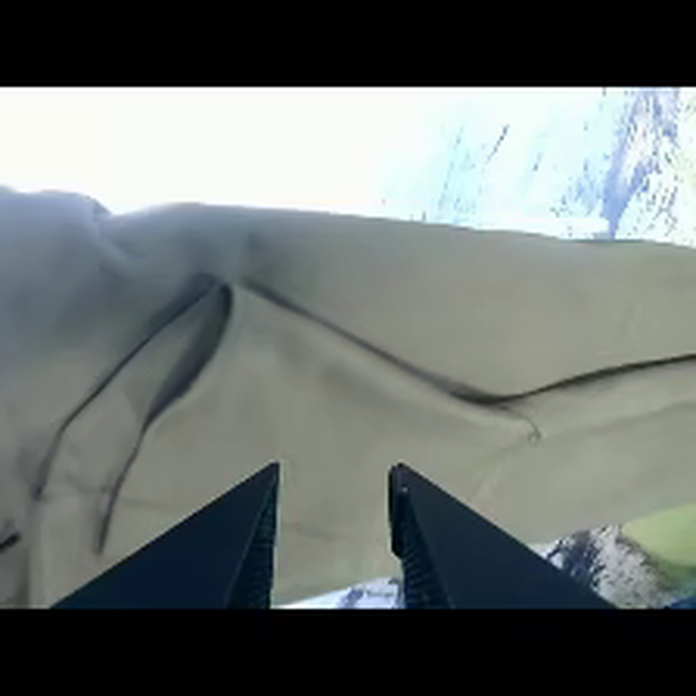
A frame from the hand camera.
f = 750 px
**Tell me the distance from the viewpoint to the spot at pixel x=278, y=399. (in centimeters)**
Around 33.3 centimeters.

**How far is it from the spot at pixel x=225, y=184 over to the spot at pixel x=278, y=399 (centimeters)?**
Around 10.0 centimeters.

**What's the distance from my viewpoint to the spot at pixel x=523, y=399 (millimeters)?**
Around 412 millimeters.

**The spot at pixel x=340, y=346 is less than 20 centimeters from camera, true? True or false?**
False.

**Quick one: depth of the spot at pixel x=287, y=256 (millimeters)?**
Around 308 millimeters.

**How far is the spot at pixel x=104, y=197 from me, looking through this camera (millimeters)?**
Around 260 millimeters.

